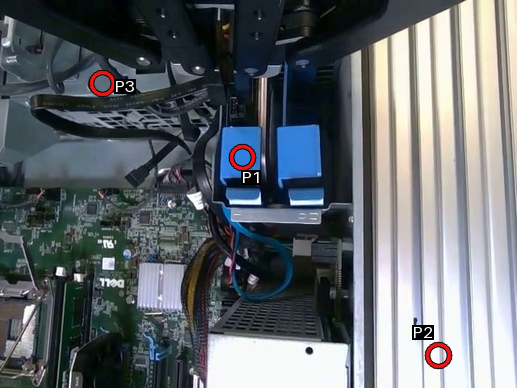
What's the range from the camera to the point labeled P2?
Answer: Around 28 cm
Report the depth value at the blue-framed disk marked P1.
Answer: Around 16 cm
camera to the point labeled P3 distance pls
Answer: Around 24 cm
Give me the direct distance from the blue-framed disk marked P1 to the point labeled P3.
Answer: Around 15 cm
